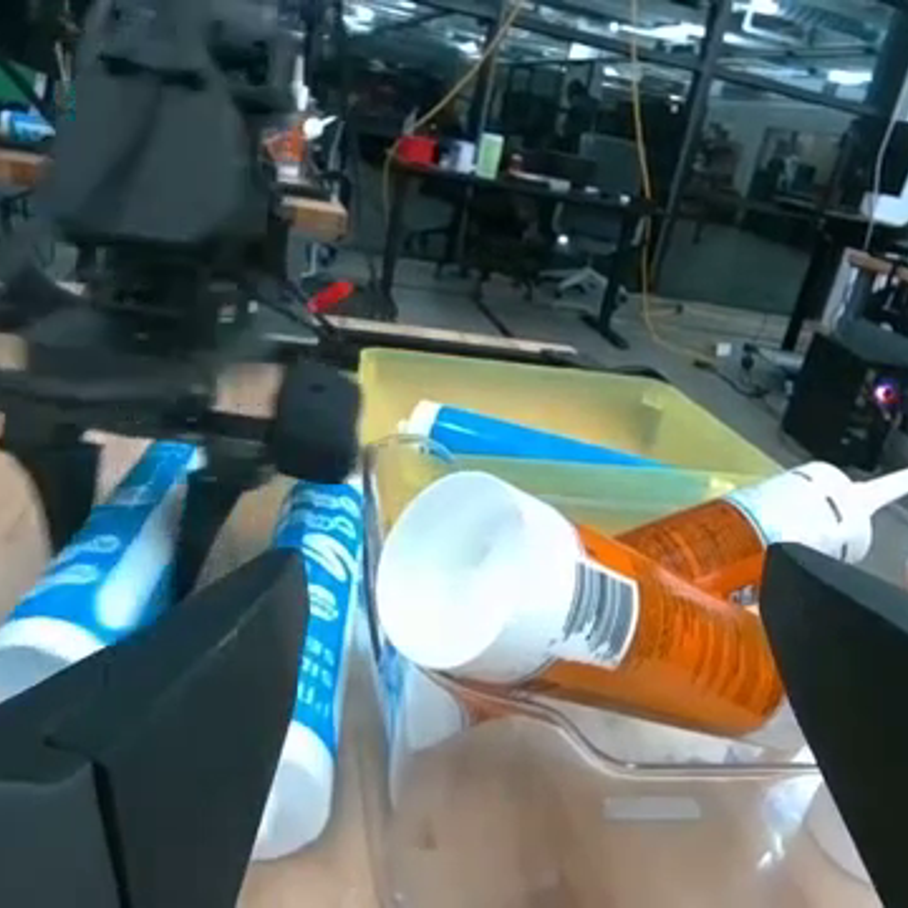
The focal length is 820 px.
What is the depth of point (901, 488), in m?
0.375
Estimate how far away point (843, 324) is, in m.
3.503
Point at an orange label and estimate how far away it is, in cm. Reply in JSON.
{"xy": [694, 679], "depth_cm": 22.7}
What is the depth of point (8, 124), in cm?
174.6
